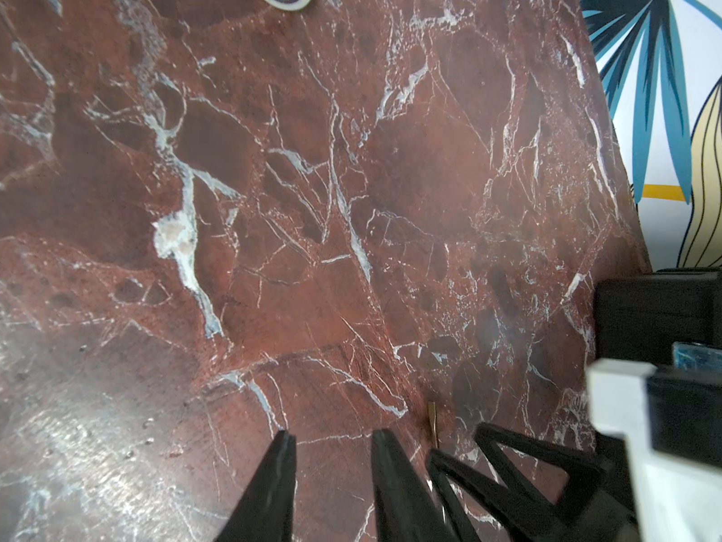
Q1. At what distance from the camera does the surface at <336, 415> appear?
A1. Approximately 0.204 metres.

Q2. Is the surface at <356, 439> nearer the camera than the surface at <544, 285>, or is it the reverse?
A2. That's the surface at <356, 439>.

Q3. I need to know: is the surface at <23, 80> nearer the camera than the surface at <535, 450> is?
A3. yes

Q4. Quick one: the surface at <308, 342> or the surface at <668, 107>, which is farther out from the camera?
A4. The surface at <668, 107> lies farther out.

